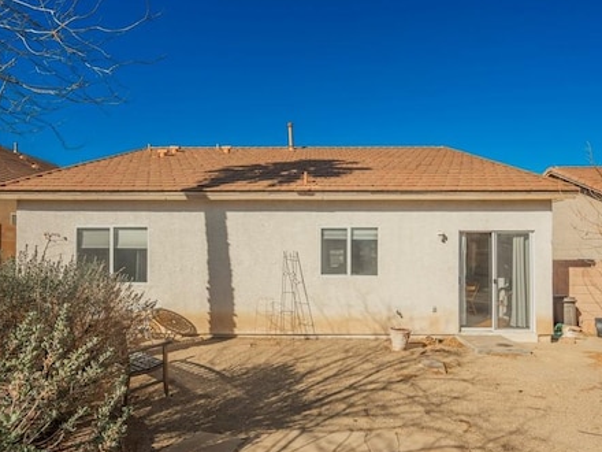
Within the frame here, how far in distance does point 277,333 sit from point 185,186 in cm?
432

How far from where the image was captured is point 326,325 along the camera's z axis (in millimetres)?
10081

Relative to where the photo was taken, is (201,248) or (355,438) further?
(201,248)

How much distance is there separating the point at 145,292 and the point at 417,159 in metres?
8.94

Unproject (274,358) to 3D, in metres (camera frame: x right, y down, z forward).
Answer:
(-0.55, 2.75, 8.47)

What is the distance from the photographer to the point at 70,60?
392 centimetres

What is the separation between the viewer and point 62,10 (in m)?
3.77

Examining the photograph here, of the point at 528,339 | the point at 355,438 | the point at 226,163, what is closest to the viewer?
the point at 355,438

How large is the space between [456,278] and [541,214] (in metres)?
2.54

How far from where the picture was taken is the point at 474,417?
5395mm

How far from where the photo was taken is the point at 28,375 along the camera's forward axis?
236 cm

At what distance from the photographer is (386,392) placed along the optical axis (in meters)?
6.34

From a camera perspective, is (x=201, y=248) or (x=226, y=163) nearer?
(x=201, y=248)

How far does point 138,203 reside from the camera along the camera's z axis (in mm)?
10462

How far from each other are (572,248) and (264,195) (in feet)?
39.9

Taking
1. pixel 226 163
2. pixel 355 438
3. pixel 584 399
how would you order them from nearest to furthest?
pixel 355 438, pixel 584 399, pixel 226 163

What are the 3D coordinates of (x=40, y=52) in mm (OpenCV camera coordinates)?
(-2294, -1516, 3758)

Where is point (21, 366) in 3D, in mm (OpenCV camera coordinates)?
(-1662, 837, 2438)

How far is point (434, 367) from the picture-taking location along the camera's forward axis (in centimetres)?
756

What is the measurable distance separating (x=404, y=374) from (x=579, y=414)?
262 cm

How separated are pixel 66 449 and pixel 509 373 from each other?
7.05 m

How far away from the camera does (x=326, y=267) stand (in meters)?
10.2
